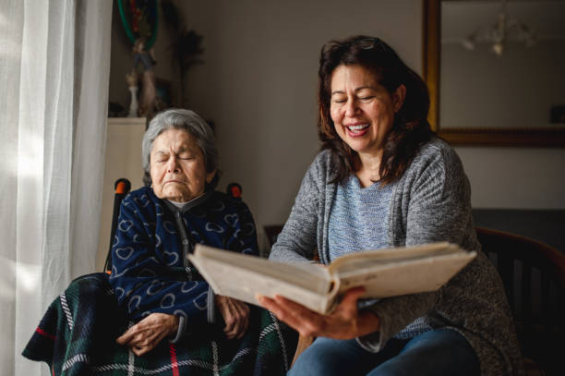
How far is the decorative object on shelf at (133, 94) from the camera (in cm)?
225.2
